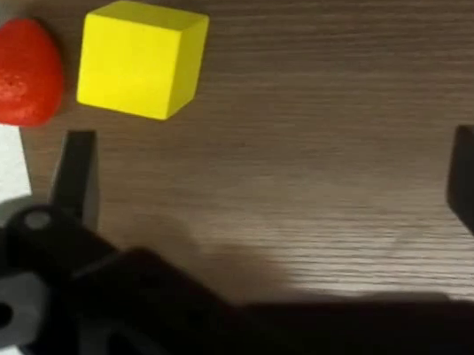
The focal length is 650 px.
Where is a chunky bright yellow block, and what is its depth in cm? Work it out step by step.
Position in the image: (143, 39)
Endpoints: (81, 48), (200, 70)
Size in pixels = √((200 − 81)² + (70 − 48)²) = 121 px
True size ≈ 5.1 cm
Depth = focal length × true size ÷ size in pixels = 650 × 5.1 ÷ 121 = 27.4 cm
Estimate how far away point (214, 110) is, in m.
0.296
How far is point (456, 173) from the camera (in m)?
0.159
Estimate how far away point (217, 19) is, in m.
0.280
